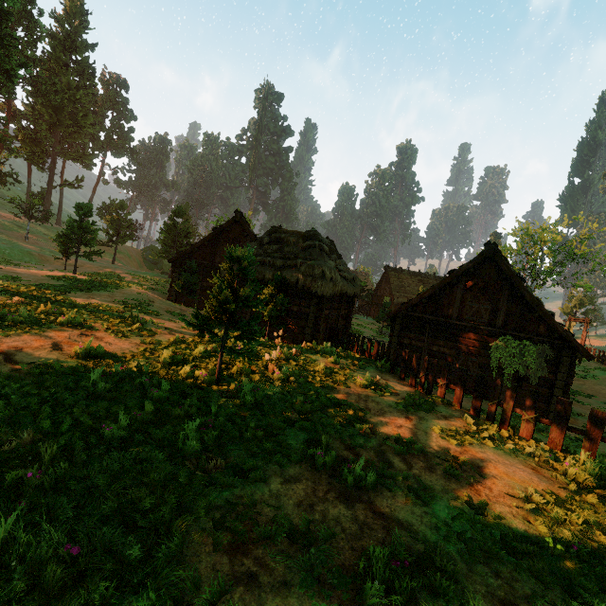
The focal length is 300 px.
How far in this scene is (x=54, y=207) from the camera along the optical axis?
2719 inches

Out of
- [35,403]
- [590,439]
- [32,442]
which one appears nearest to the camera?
[32,442]

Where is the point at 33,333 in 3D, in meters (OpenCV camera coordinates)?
(-7.91, 0.90, 8.90)

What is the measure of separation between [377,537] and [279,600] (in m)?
1.51

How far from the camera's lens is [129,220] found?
42.1m

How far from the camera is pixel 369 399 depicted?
28.3ft

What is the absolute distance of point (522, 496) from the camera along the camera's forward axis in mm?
5062

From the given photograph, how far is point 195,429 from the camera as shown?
198 inches

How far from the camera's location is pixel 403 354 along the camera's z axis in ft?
38.5

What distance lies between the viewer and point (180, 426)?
5469 millimetres

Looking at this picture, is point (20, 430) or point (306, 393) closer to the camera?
point (20, 430)

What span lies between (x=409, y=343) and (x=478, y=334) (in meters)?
3.58

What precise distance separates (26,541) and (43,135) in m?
59.1

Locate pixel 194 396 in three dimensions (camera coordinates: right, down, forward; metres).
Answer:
(-2.42, 2.08, 6.75)

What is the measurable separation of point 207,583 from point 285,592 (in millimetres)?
755

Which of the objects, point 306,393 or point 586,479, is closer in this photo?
point 586,479

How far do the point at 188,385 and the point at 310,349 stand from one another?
6703mm

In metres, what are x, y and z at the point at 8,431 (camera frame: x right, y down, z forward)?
(-4.23, 1.84, 4.35)

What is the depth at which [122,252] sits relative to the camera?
5122cm

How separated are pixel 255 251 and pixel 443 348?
11869 mm

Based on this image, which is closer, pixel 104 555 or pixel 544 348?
pixel 104 555

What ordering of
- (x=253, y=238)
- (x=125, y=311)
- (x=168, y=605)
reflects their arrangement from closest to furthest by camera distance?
(x=168, y=605), (x=125, y=311), (x=253, y=238)

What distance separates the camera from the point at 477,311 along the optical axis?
16281 mm
